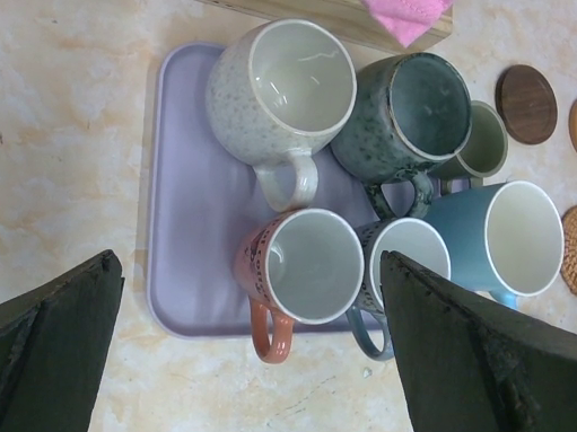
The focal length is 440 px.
(1) How far does the orange-sided cup @ (299,266) sit from the pale speckled cup @ (281,86) (inches)?
Solution: 5.5 in
(2) depth of the orange-sided cup @ (299,266)
Use inches.
Solution: 12.8 in
(3) Before I pick it up, is the pale speckled cup @ (281,86) wider than 1 in? Return a boolean.
Solution: true
